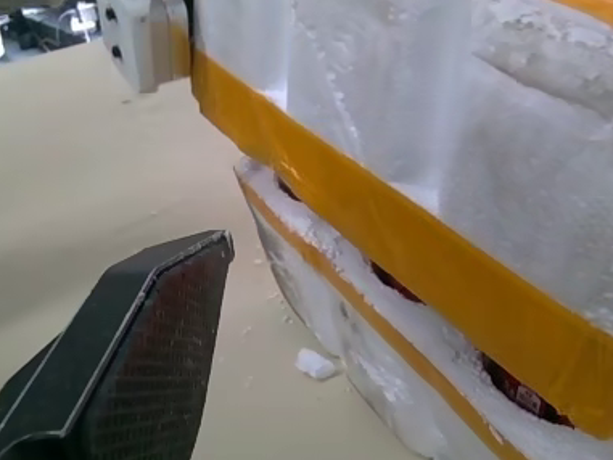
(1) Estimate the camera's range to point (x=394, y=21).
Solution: Around 17.2 cm.
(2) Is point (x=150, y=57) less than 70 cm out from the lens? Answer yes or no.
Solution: Yes.
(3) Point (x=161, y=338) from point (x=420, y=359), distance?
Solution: Around 18.6 cm.
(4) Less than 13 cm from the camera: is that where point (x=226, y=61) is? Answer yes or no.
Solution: No.
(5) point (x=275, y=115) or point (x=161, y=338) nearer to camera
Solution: Point (x=161, y=338).
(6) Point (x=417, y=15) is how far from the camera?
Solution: Around 16.3 cm.
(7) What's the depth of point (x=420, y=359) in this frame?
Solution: Around 24.7 cm.
